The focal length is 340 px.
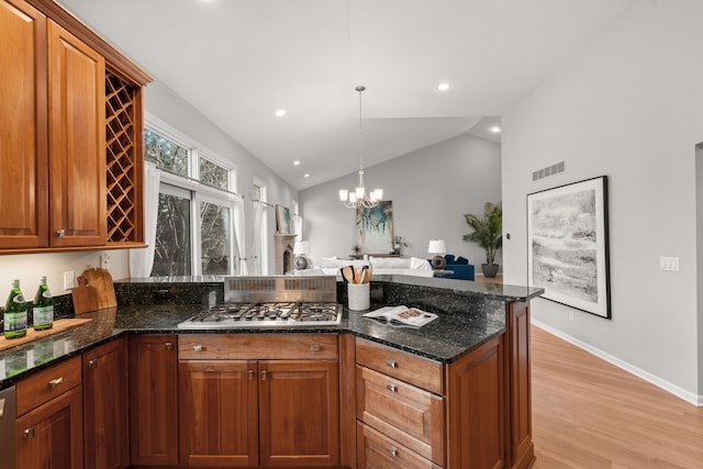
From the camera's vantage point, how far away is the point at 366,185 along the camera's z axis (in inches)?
414

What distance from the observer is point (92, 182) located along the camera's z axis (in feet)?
5.91

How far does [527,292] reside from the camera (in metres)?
1.77

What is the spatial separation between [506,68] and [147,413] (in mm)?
4656

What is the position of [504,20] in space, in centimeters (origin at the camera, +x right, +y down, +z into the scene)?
(140, -195, 310)

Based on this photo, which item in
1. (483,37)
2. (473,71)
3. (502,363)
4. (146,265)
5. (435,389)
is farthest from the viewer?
(473,71)

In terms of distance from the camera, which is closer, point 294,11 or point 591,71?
point 294,11

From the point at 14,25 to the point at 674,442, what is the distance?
4139 millimetres

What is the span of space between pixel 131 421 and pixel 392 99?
14.5ft

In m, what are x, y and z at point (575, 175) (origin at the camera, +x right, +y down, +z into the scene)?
(2.54, -0.67, 3.86)

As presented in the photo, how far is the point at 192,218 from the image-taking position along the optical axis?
3.83 m

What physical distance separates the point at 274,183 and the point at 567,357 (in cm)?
609

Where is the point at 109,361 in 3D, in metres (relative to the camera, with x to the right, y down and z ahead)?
(-1.18, 0.62, 1.66)

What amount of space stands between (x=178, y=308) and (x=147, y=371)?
0.58 m

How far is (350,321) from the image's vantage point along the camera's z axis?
6.10 ft

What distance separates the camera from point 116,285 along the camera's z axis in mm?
2387

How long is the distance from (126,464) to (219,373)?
0.66 meters

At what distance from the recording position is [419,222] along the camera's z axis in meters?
10.2

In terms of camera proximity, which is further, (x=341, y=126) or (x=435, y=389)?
(x=341, y=126)

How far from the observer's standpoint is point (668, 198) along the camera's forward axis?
2.80 m

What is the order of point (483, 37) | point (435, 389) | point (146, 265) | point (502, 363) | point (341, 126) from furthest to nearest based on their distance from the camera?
point (341, 126) → point (483, 37) → point (146, 265) → point (502, 363) → point (435, 389)

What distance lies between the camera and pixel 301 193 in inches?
430
